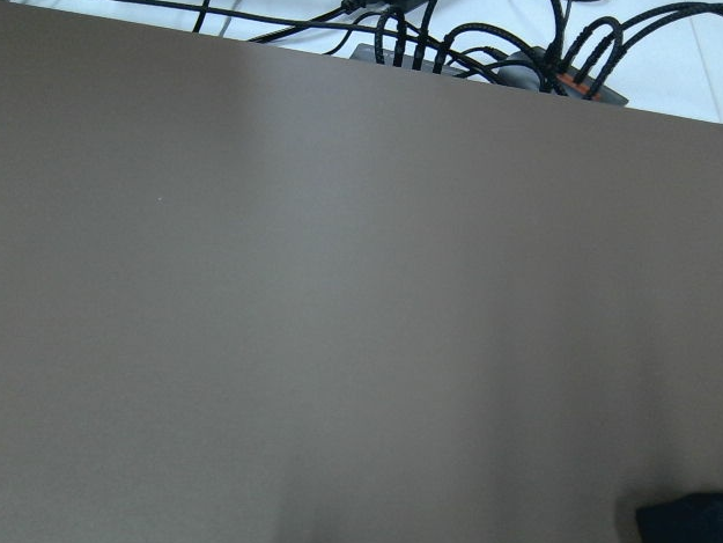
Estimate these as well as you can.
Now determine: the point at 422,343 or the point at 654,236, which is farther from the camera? the point at 654,236
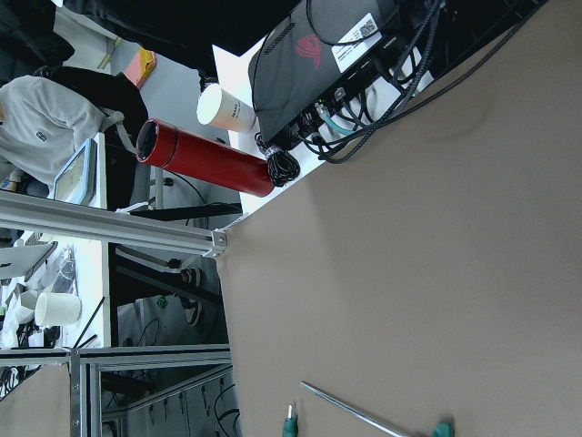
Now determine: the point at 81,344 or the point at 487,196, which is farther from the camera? the point at 81,344
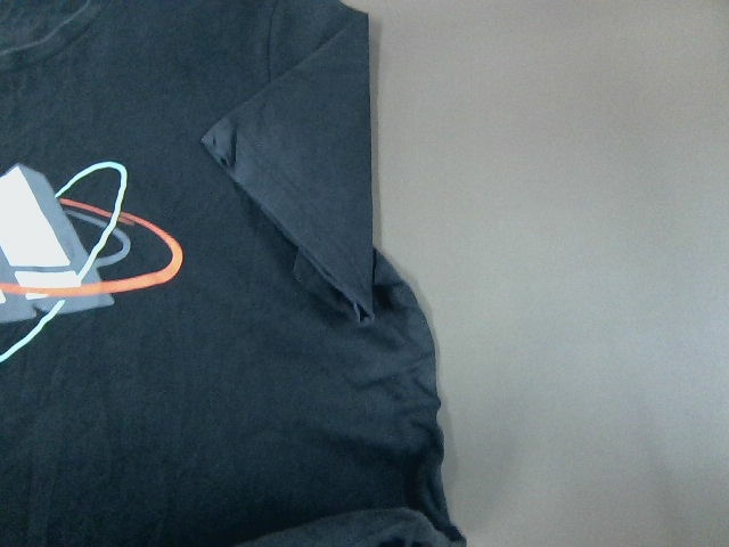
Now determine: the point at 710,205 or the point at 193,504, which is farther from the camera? the point at 710,205
